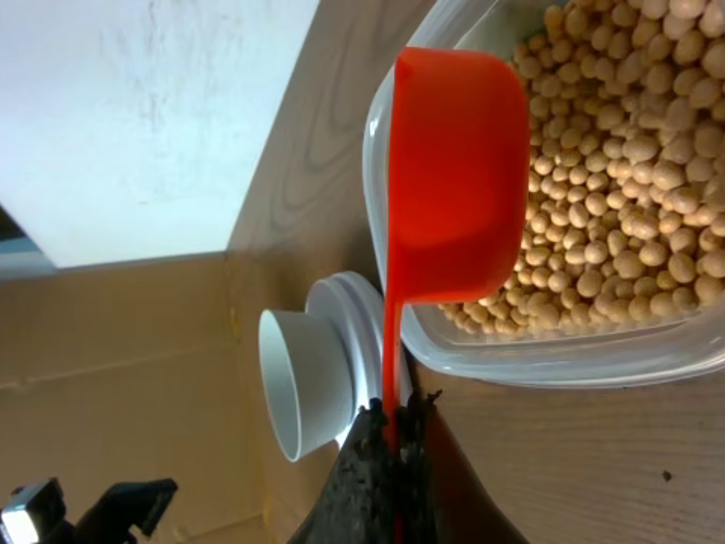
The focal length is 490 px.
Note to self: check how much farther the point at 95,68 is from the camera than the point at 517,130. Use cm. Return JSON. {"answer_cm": 37.7}
